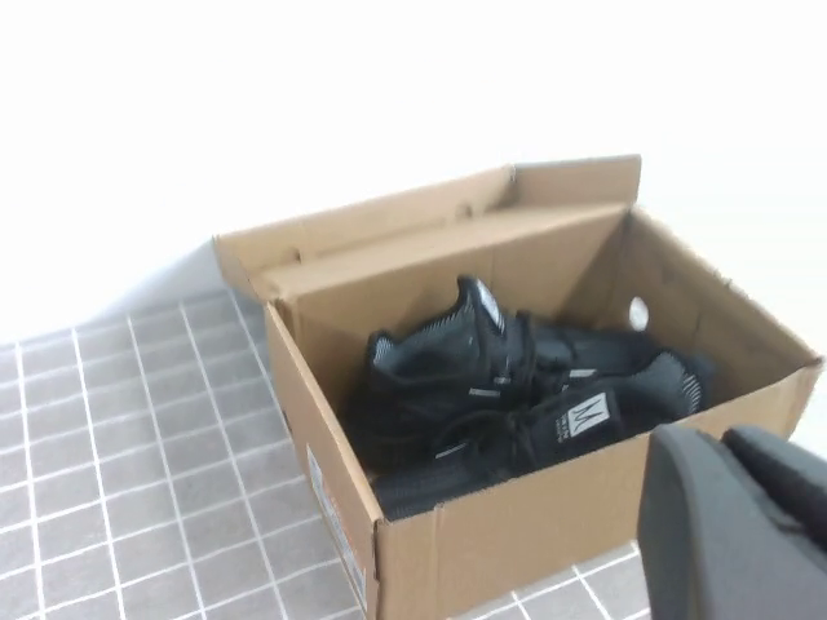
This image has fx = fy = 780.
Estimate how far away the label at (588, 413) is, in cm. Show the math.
Actual size ~ 2.8 cm
Edge pixels: (568, 424), (607, 405)
Apparent size = sqrt((607 - 568)**2 + (424 - 405)**2) = 43 px
Depth = focal length * actual size / apparent size = 780 * 2.8 / 43 = 50.8 cm
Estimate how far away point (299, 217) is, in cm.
75.9
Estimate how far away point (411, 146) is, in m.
0.765
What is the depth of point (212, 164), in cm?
69.1
